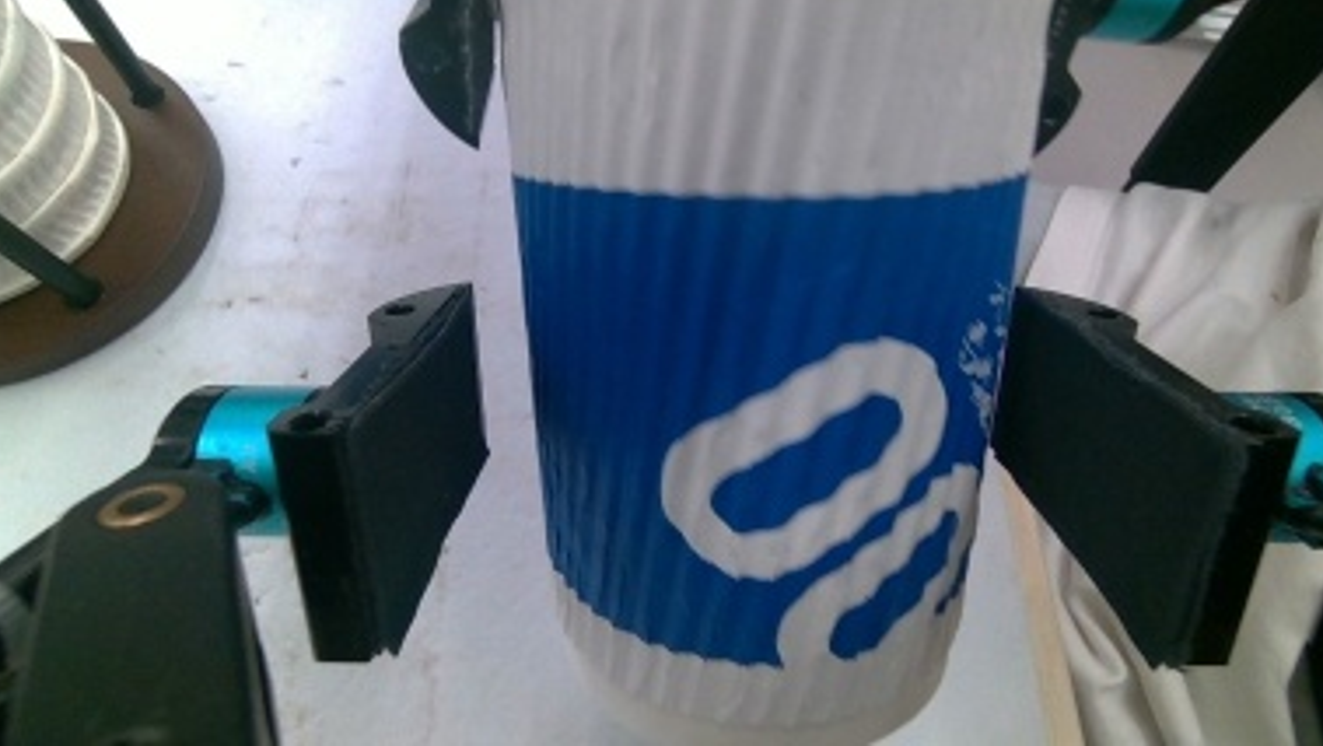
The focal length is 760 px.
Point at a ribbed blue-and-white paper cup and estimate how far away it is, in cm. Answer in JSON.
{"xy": [771, 327], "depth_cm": 6.1}
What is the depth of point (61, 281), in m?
0.178
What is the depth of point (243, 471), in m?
0.070
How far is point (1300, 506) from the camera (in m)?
0.066
